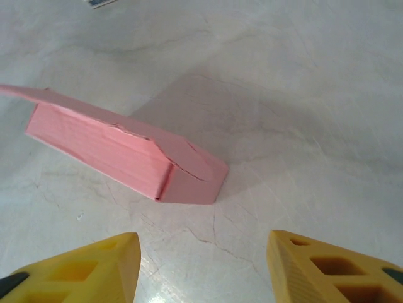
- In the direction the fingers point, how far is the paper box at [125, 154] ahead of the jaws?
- About 80 mm.
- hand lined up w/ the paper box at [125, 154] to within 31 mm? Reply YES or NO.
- NO.
